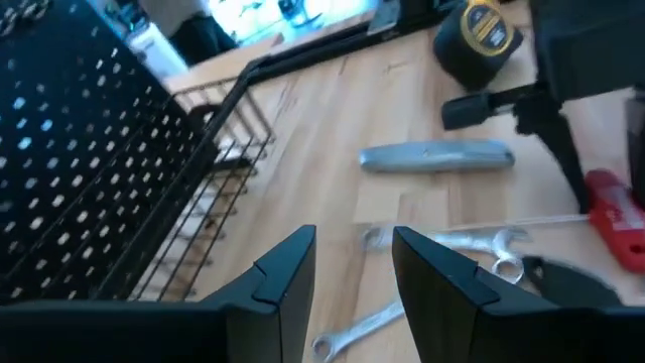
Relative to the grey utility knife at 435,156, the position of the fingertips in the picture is lower.
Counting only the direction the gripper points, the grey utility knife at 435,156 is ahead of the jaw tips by 20 cm.
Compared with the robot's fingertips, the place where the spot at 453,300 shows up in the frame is lower.
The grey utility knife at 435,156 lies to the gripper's right.
